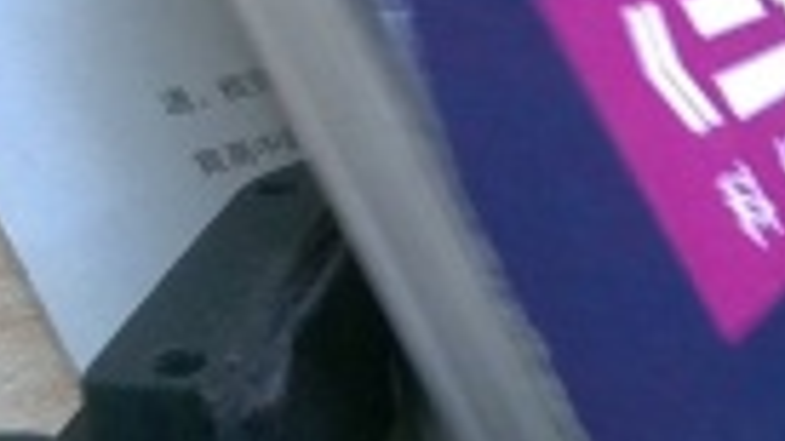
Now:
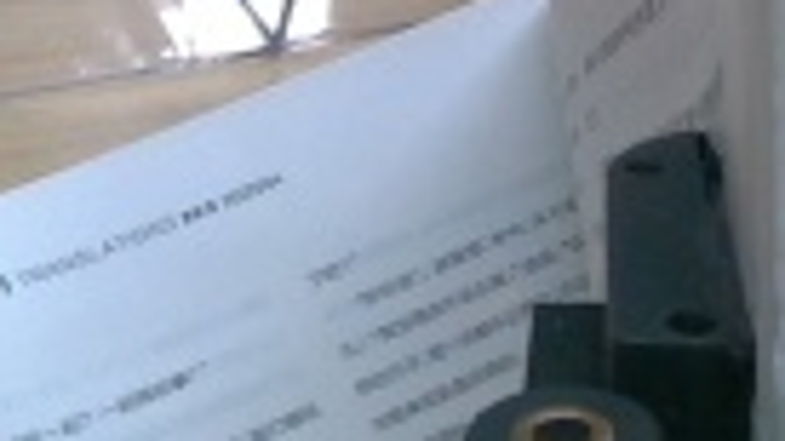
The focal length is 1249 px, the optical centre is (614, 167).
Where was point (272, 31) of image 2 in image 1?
out of view
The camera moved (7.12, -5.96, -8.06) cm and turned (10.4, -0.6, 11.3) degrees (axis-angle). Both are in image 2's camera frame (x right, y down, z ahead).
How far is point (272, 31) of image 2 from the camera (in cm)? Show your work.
Match in image 1: out of view, so can't triangulate
Depth by eye ≈ 33.9 cm
